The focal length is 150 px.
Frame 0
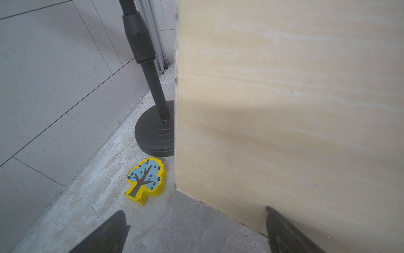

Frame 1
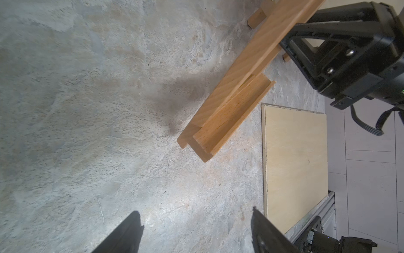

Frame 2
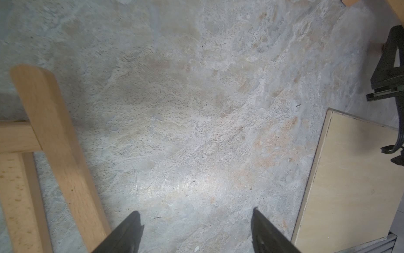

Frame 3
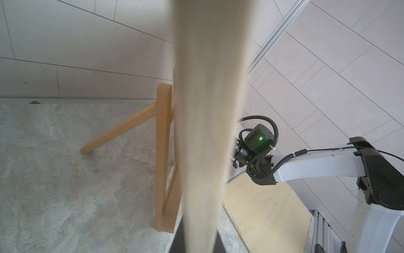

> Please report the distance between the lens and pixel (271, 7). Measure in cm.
about 59.3 centimetres
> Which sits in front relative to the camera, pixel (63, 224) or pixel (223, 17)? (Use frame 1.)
pixel (63, 224)
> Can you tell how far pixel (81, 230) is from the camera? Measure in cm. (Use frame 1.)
about 13.2 centimetres
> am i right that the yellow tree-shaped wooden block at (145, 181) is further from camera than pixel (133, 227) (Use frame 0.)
yep
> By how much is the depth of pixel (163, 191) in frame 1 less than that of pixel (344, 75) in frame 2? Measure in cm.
8.2 centimetres
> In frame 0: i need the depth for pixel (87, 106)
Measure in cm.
about 28.5 centimetres
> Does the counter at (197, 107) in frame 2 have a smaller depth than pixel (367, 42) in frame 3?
yep
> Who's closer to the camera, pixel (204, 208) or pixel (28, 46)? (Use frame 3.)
pixel (204, 208)
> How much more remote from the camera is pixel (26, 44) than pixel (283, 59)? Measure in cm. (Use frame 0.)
about 13.6 centimetres
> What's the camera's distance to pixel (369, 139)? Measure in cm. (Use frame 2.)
about 33.3 centimetres
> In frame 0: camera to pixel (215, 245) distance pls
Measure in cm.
about 14.2 centimetres
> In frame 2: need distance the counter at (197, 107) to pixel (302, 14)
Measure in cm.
about 19.0 centimetres
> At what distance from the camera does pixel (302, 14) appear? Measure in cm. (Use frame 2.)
about 20.9 centimetres
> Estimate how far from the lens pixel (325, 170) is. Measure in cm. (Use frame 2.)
about 29.1 centimetres
